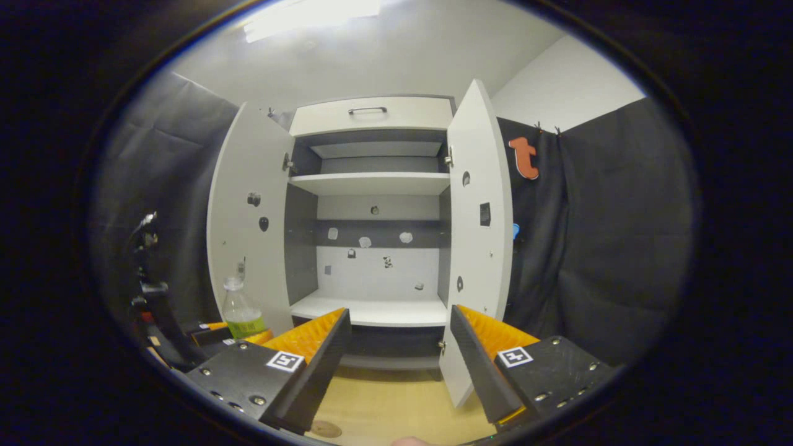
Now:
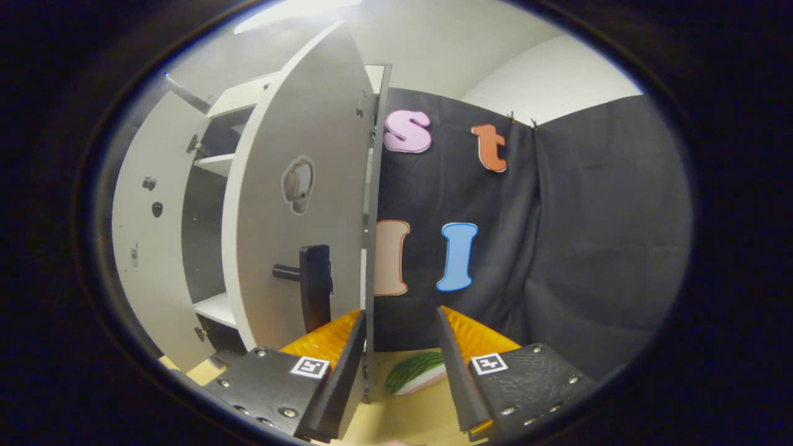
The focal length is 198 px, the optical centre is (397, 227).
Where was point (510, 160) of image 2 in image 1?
[540, 167]
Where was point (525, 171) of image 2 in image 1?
[554, 176]
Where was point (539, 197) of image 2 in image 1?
[566, 198]
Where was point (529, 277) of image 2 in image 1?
[561, 267]
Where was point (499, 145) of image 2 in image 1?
[531, 155]
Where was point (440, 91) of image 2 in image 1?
hidden
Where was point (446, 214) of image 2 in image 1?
hidden
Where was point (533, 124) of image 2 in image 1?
[556, 131]
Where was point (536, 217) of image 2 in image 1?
[565, 216]
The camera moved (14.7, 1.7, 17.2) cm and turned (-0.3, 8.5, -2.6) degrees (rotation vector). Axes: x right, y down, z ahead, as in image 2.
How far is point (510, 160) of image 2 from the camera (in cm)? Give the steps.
In image 1: (540, 167)
Lens distortion: too large to triangulate
Estimated depth ≈ 81.2 cm
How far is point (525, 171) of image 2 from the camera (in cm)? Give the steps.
In image 1: (554, 176)
Lens distortion: too large to triangulate
Estimated depth ≈ 81.9 cm
